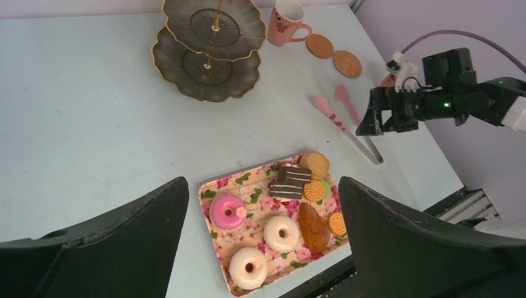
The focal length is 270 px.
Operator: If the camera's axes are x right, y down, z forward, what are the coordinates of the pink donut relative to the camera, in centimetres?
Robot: (-7.0, 10.9, 50.0)
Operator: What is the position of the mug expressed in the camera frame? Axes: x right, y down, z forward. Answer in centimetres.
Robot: (5.9, -35.0, 69.2)
